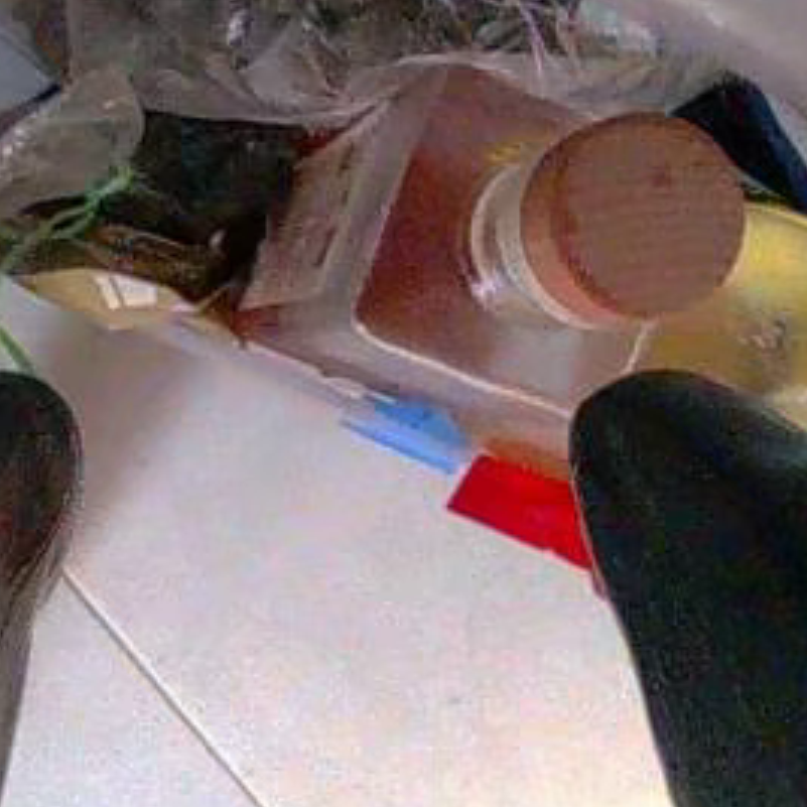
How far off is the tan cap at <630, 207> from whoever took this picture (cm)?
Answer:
Close to 18.6cm.
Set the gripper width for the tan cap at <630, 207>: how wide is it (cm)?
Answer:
It's about 3.4cm across.
